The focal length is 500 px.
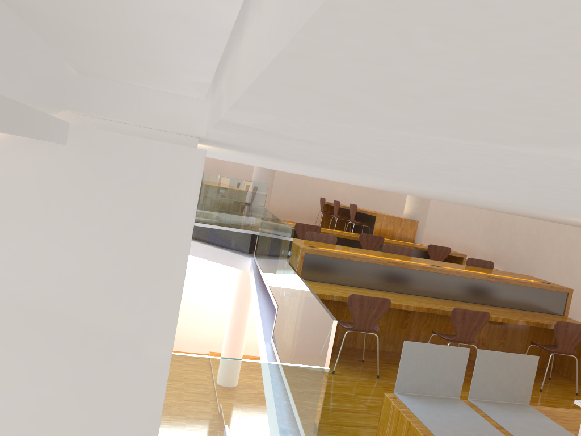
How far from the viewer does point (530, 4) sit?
185mm

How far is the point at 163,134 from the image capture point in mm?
1244

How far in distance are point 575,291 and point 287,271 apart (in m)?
5.00

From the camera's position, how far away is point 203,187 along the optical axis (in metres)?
7.64

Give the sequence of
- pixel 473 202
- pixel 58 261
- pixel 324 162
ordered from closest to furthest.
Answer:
pixel 58 261, pixel 324 162, pixel 473 202

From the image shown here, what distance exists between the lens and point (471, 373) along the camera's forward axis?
4.90 meters

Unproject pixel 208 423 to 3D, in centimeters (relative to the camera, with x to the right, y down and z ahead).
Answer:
(-45, 112, 275)

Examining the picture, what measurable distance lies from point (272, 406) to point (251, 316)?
917 centimetres

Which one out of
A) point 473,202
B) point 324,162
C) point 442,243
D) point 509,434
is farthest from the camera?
point 442,243

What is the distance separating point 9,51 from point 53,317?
609 millimetres

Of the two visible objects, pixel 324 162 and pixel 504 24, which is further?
pixel 324 162

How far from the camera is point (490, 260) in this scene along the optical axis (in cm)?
937

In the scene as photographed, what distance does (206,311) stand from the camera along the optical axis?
1162 cm

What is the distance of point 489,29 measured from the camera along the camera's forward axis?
216mm

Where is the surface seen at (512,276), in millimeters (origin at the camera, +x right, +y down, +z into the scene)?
(2576, 674, 5835)

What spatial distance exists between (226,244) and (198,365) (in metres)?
5.42

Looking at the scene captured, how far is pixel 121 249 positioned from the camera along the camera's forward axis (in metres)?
1.22

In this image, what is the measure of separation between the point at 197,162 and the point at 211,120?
0.27 meters

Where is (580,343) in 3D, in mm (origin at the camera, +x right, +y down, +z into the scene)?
(3044, 1315, 5288)

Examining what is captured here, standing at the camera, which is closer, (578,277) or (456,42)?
(456,42)

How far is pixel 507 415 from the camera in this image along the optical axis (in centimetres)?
305

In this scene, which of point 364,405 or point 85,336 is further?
point 364,405

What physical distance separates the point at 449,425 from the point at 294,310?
1598 mm
